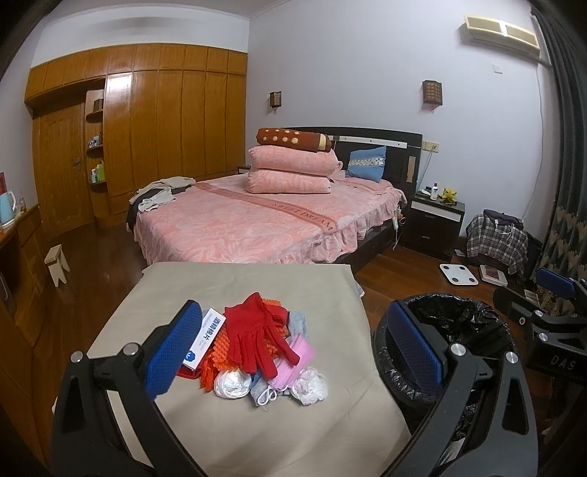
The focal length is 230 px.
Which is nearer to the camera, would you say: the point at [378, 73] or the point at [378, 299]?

the point at [378, 299]

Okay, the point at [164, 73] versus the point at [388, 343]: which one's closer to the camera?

the point at [388, 343]

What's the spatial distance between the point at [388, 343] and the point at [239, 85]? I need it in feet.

around 13 feet

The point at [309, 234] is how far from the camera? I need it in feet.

around 3 feet

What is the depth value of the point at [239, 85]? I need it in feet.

around 10 feet

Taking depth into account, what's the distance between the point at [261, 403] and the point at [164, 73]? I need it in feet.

around 12 feet

